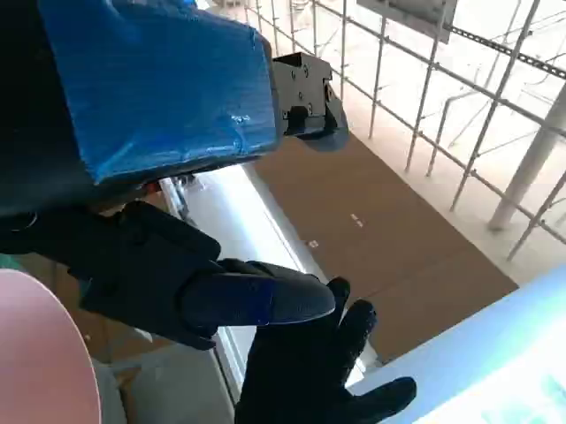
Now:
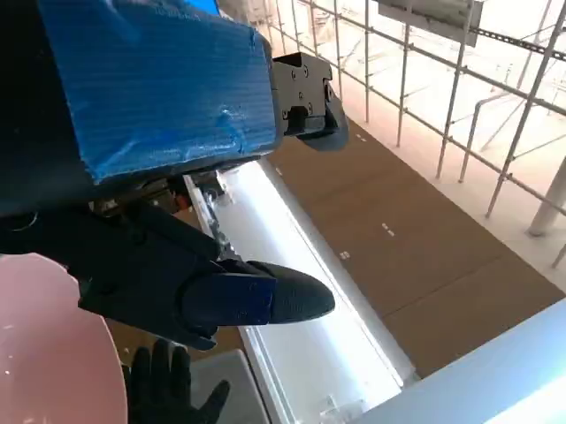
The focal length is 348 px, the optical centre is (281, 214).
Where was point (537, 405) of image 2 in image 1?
[486, 389]
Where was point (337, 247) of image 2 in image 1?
[305, 235]
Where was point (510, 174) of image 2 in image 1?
[474, 170]
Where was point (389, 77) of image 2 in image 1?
[364, 69]
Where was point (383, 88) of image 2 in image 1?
[358, 80]
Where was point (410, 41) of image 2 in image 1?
[386, 34]
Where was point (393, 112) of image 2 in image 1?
[366, 104]
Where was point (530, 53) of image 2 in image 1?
[498, 54]
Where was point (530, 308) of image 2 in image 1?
[485, 299]
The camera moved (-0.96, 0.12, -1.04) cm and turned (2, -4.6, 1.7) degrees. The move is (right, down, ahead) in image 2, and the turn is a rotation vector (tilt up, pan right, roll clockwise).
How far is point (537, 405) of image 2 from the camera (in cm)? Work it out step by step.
Match in image 1: (486, 389)
Lens distortion: small
Corrected for the turn = (486, 389) rotated by (-2, 4.6, -1.7) degrees = (536, 407)
Disparity in y = 407 − 405 = 2 px, too small to triangulate
Depth ≈ 90.8 cm
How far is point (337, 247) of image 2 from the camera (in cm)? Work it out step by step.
Match in image 1: (305, 235)
Lens distortion: small
Corrected for the turn = (305, 235) rotated by (-2, 4.6, -1.7) degrees = (334, 246)
Disparity in x = 334 − 337 = -3 px, too small to triangulate
Depth ≈ 224.7 cm
